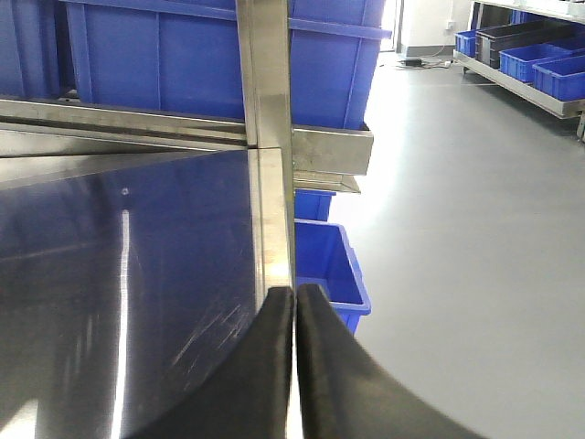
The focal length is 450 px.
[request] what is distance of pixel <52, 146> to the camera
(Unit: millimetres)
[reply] It's about 644 millimetres away.
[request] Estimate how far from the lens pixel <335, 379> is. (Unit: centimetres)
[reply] Pixel <335, 379> sits about 7.4 centimetres away.
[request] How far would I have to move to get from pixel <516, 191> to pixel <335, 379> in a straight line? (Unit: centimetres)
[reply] Straight line: 245.8 centimetres.
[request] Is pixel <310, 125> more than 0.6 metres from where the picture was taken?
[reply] Yes.
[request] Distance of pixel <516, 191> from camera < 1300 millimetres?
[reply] No.
